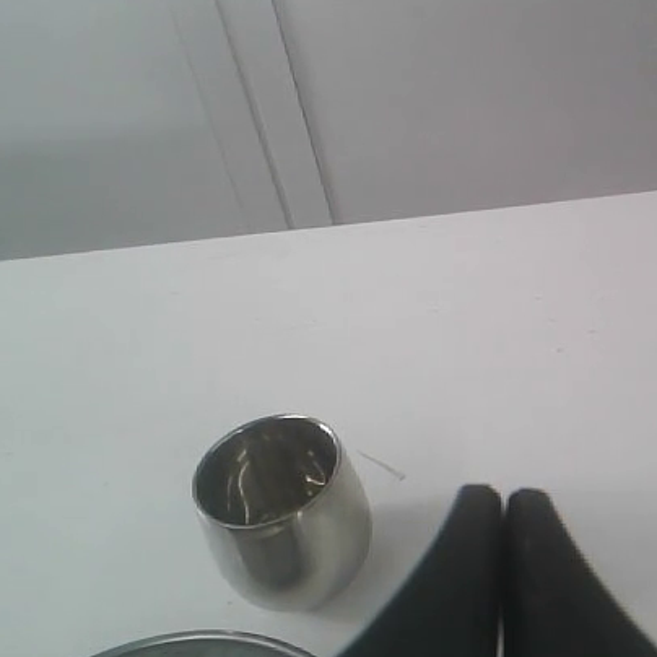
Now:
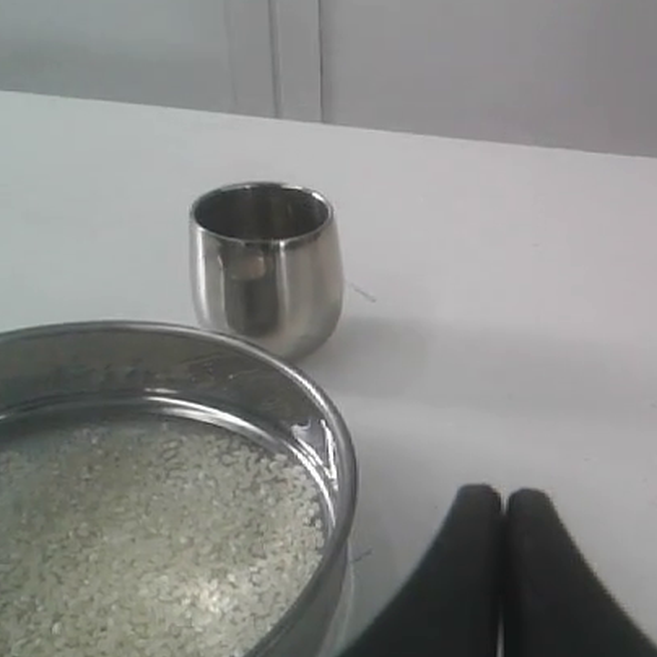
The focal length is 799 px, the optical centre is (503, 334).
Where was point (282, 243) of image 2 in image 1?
[296, 513]
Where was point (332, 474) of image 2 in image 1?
out of view
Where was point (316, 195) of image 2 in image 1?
[322, 427]
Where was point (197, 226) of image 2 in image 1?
[204, 513]
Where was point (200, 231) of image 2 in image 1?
[208, 518]
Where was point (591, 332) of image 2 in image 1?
[635, 471]
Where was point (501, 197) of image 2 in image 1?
[513, 288]
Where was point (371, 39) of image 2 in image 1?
[346, 73]
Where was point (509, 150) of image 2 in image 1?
[512, 214]
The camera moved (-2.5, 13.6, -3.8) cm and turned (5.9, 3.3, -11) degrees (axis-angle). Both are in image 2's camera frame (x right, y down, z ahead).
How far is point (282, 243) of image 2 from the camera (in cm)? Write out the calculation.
In image 1: (296, 513)
Lens distortion: small
Corrected for the turn = (296, 513) rotated by (-5.9, -3.3, 11) degrees = (200, 556)
Disparity in y = 556 − 243 = 313 px
Pixels from centre = 556 − 334 = 222 px
Depth = (focal length × move down − pixels from centre × move ahead) / disparity = (799 × 13.6 − 222 × (-3.8)) / 313 = (10866.4 − (-843.6)) / 313 = 11710 / 313 = 37.4 cm
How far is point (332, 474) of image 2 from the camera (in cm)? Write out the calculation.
In image 1: out of view, so can't triangulate
Depth by eye ≈ 33.4 cm
